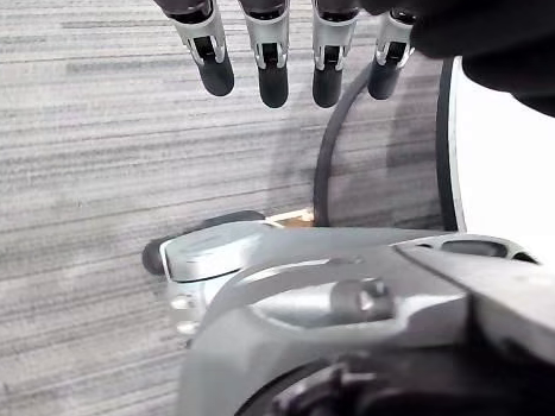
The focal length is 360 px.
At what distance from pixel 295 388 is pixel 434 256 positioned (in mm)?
82

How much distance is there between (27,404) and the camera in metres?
0.534

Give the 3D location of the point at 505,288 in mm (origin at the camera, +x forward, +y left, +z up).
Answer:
(101, -67, -23)

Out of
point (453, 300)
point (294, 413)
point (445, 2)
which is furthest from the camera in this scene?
point (453, 300)

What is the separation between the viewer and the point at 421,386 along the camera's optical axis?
0.081m

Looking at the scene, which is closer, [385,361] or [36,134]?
[385,361]

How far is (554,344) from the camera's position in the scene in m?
0.076

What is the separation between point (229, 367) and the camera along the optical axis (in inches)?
4.87

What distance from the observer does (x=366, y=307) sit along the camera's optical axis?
113 mm

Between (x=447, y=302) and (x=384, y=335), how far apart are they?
0.021m

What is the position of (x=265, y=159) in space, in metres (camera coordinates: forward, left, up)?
(0.596, 0.019, 0.080)

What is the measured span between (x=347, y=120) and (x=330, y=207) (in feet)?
0.518

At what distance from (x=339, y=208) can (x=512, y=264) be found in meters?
0.488

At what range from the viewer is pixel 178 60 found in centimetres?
57.8

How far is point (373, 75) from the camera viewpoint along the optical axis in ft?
0.562

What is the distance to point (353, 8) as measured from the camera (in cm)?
12.8

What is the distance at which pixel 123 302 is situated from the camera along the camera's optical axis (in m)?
0.556

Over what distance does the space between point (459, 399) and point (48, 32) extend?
671 millimetres

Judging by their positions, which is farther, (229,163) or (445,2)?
(229,163)

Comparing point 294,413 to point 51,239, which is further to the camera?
point 51,239

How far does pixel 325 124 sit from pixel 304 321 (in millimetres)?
534

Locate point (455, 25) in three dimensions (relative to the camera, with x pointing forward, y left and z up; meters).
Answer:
(0.072, -0.038, 0.039)

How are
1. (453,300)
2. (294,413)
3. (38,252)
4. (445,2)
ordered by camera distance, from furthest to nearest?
1. (38,252)
2. (453,300)
3. (294,413)
4. (445,2)
